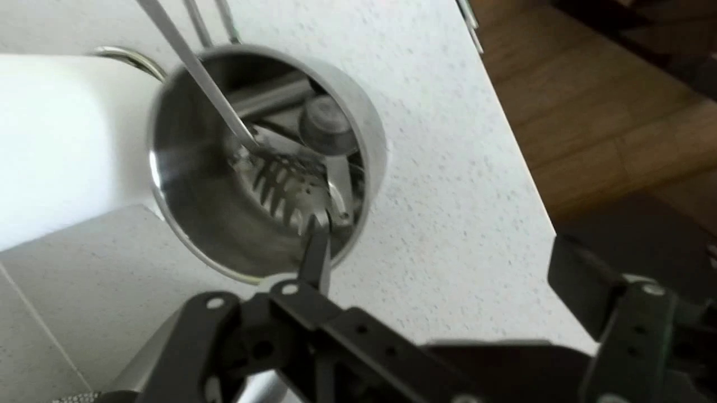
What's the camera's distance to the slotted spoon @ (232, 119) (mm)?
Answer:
289 mm.
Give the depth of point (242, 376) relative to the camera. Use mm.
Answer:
113 mm.
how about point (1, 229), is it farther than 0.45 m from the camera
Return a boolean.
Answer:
False
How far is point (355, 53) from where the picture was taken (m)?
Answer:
0.345 m.
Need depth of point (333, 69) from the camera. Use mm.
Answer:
325 mm.
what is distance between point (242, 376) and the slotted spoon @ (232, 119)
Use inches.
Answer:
8.4 in.
